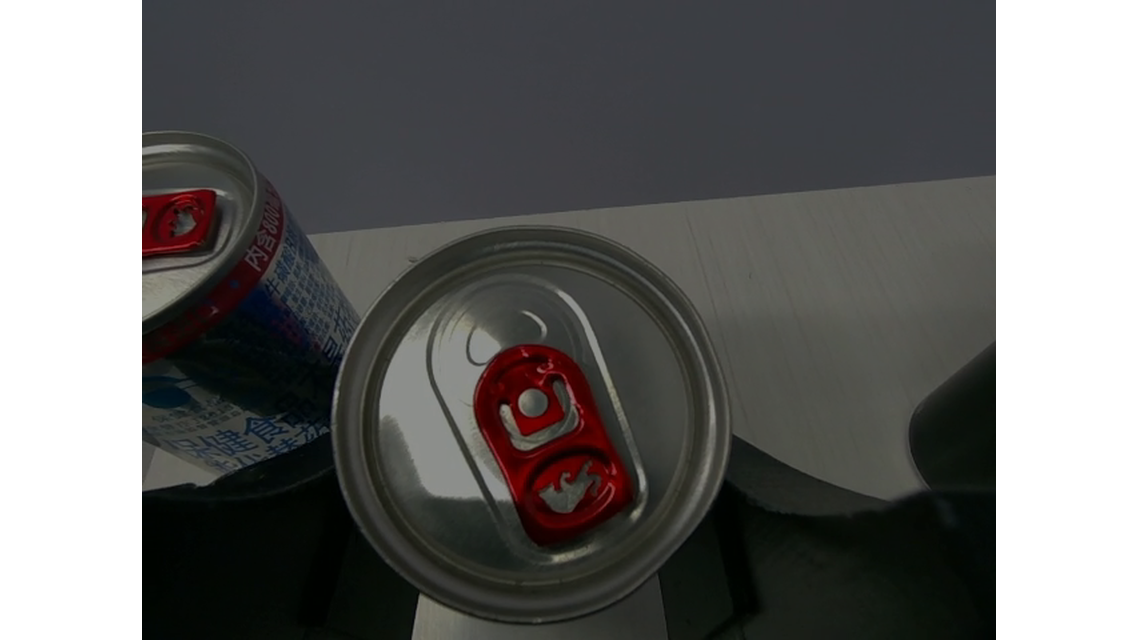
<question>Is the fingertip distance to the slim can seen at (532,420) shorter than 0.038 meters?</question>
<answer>nope</answer>
